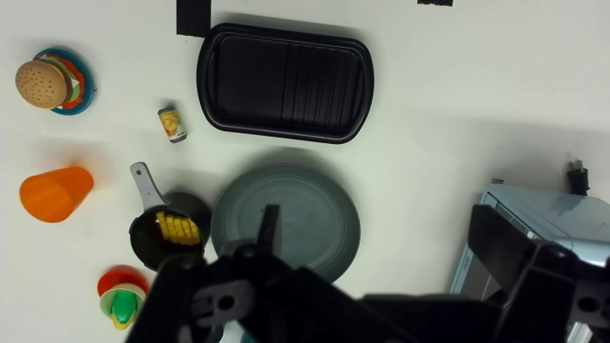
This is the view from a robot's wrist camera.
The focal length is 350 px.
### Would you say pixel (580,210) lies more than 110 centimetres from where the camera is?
no

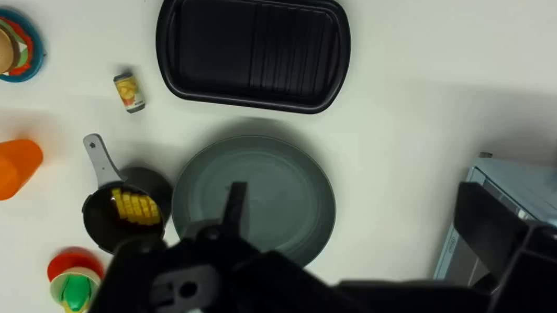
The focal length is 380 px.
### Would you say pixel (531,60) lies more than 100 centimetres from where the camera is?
no

